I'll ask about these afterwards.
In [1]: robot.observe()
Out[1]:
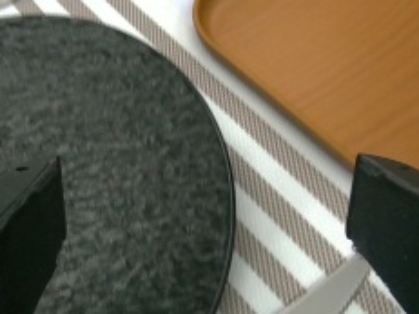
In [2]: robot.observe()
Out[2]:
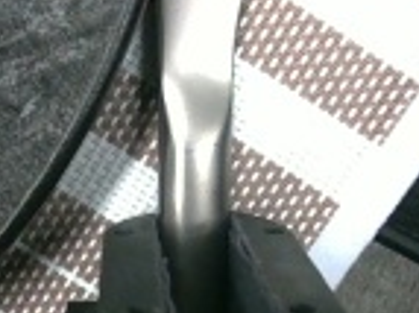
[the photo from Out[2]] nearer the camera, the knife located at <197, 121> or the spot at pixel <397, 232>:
knife located at <197, 121>
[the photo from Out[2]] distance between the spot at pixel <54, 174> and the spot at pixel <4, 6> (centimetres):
2.4
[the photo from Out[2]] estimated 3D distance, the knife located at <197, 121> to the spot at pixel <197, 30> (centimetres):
1.2
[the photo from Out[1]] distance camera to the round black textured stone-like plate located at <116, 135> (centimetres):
18.3
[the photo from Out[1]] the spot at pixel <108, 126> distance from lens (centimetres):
18.4
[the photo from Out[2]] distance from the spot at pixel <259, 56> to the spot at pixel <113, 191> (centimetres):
3.2
